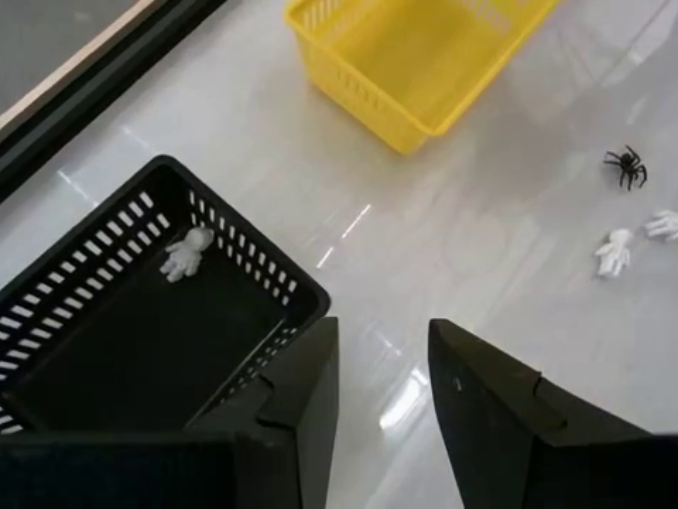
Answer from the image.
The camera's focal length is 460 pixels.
> Panning which way, left or right, would bring the spider near 630,164 through the centre of the view before it exits?
Right
> If you pull the black basket near 100,348 toward the centre of the photo, on which side of it are you, left or right?
Right
